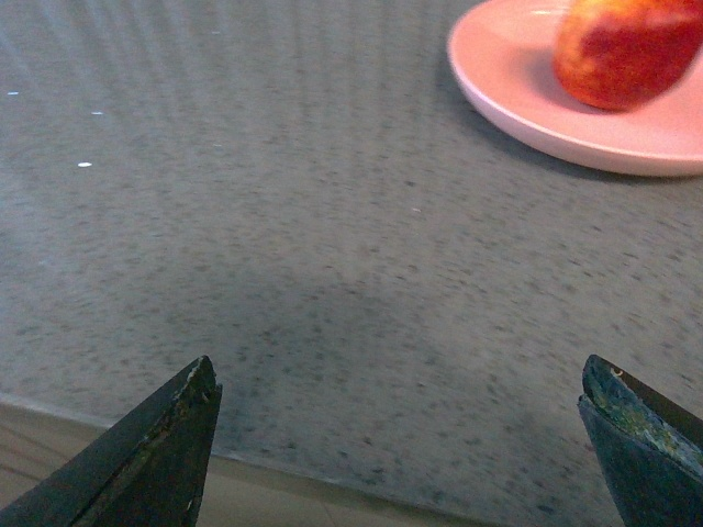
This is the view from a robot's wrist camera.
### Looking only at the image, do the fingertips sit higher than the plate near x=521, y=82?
No.

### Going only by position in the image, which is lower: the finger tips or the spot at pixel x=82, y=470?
In the image, the spot at pixel x=82, y=470 appears lower than the finger tips.

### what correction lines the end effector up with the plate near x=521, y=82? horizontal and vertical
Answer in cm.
Go 9.3 centimetres right and 3.6 centimetres up.

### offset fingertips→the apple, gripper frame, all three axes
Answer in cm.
The fingertips need to go 11.9 centimetres right, 5.6 centimetres up and 15.0 centimetres forward.

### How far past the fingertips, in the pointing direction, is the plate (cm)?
20.2 centimetres in the pointing direction.

